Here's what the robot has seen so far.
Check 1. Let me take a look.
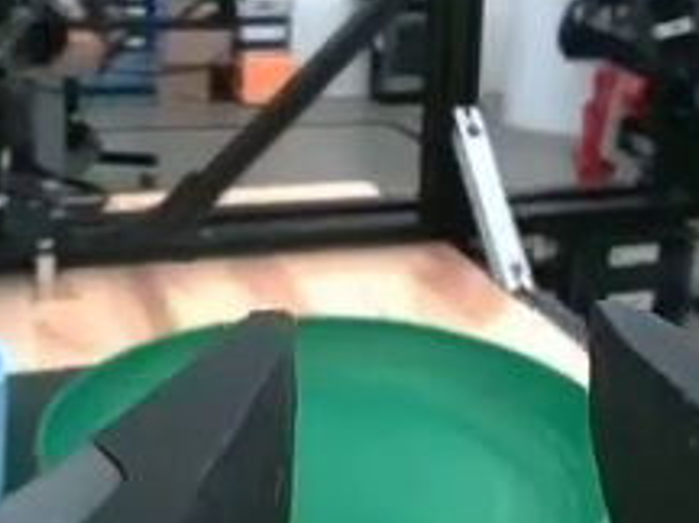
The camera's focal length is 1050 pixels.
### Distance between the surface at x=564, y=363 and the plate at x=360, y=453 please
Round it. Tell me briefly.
Estimated: 18 cm.

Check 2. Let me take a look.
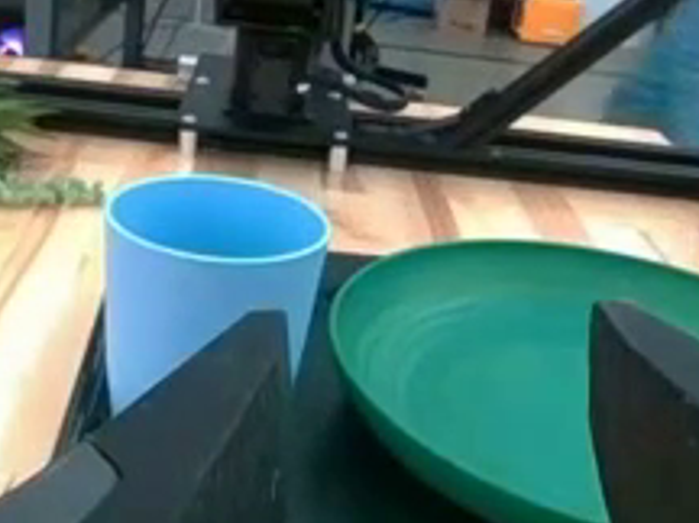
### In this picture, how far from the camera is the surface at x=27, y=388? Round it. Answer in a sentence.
It's roughly 45 cm from the lens.

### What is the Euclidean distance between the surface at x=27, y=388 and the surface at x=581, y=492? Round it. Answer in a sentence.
I get 23 cm.

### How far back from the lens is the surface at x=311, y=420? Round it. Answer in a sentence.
That's 46 cm.

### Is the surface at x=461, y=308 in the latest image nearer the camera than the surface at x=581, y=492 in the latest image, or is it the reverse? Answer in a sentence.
The surface at x=581, y=492 in the latest image is in front.

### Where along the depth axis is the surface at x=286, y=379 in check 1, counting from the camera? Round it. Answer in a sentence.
That's 9 cm.

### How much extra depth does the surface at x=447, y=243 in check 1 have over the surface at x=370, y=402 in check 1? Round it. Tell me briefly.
30 cm.

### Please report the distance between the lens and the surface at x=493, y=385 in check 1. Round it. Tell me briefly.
53 cm from the camera.

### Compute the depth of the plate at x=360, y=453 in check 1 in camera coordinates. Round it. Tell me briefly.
52 cm, roughly.

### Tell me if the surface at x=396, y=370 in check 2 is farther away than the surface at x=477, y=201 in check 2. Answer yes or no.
No

